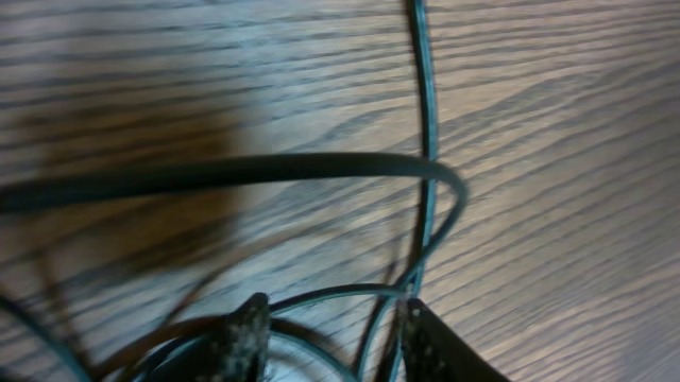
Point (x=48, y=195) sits 0.088 meters from the camera.
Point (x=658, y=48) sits 0.166 meters from the camera.
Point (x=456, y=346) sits 0.066 meters from the camera.
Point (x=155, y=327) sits 0.105 meters from the camera.
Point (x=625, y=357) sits 0.215 meters from the camera.
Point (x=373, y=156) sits 0.121 meters from the camera.
